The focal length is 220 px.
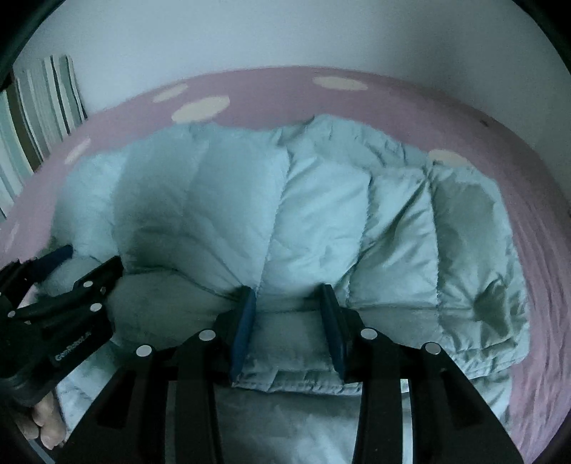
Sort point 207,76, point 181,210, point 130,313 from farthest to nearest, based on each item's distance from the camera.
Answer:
point 207,76 > point 181,210 > point 130,313

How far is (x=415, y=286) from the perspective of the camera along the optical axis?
0.110m

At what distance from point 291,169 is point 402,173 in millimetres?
86

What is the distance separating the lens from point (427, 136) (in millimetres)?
222

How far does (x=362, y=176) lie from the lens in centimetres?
14.2

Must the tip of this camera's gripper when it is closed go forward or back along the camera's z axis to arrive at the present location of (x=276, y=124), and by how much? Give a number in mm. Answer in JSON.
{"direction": "forward", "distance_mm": 100}

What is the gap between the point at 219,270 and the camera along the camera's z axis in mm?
117

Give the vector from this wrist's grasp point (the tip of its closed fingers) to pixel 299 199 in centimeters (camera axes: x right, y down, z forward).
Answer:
(0.6, -6.0, 0.5)

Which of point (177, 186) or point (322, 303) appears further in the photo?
point (177, 186)

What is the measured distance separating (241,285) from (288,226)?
43 mm

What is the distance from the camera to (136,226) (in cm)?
13.4

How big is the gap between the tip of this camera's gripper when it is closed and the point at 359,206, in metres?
0.073

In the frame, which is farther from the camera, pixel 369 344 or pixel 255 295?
pixel 255 295

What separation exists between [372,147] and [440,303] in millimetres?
135

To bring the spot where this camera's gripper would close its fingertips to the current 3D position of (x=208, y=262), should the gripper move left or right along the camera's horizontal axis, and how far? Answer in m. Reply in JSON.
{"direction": "left", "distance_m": 0.046}

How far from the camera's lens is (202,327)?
9.7cm

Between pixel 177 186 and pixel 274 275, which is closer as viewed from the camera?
pixel 274 275

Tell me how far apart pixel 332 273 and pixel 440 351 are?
73 millimetres

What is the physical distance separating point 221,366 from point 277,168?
0.121 meters

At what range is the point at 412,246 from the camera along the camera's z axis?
0.120 m

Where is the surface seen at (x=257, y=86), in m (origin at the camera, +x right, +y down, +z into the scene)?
(-0.052, -0.265, 0.316)

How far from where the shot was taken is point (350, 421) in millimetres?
72

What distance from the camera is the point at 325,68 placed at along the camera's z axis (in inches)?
15.05

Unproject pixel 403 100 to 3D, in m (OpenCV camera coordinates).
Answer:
(0.204, -0.241, 0.290)

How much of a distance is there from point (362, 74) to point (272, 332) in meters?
0.513

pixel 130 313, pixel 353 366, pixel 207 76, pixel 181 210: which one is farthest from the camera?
pixel 207 76

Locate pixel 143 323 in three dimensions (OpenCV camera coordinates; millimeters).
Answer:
(-81, 48, 97)
